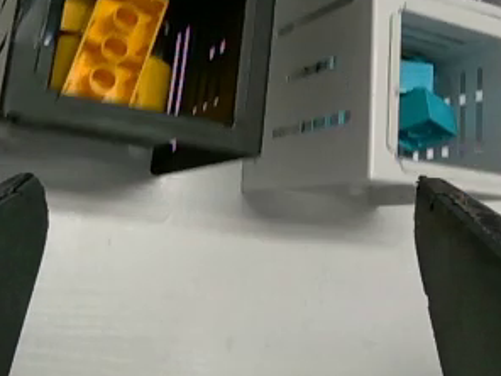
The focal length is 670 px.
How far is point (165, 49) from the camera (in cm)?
38.0
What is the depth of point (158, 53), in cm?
38.3
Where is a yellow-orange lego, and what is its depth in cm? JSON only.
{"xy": [126, 17], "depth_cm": 31.6}
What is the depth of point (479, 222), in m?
0.111
